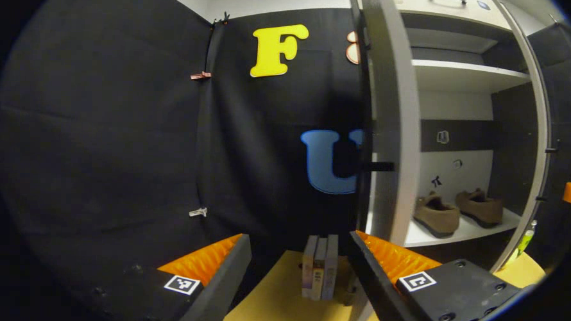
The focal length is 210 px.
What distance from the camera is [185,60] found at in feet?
2.56

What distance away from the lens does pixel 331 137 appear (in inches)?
36.50

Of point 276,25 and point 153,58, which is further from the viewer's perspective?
point 276,25

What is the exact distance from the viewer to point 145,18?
0.47 metres

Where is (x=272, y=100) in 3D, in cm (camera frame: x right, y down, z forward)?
(-6.6, -32.9, 95.1)

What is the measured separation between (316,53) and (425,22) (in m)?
0.61

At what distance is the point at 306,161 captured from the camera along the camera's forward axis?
0.96 metres

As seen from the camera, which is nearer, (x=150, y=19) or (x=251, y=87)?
(x=150, y=19)

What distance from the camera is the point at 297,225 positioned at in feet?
3.36

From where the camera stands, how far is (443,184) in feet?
1.86

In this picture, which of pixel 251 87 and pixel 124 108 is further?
pixel 251 87

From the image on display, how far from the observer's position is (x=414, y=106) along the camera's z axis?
13.9cm

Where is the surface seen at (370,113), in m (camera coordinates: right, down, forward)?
(0.165, -0.100, 0.363)

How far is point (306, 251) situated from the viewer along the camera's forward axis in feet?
1.97

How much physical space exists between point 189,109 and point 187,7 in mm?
635

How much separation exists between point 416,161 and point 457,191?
2.192 ft

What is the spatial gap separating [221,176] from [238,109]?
38.7 cm

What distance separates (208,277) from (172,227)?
0.83 metres

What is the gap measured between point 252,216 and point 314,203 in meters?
0.34

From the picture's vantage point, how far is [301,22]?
0.85 meters

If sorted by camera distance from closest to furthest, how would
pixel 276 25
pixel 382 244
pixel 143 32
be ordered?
pixel 382 244, pixel 143 32, pixel 276 25

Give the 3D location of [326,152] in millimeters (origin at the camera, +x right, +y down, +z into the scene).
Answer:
(190, -42, 942)

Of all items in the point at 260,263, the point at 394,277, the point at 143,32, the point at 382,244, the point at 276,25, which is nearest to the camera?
the point at 394,277
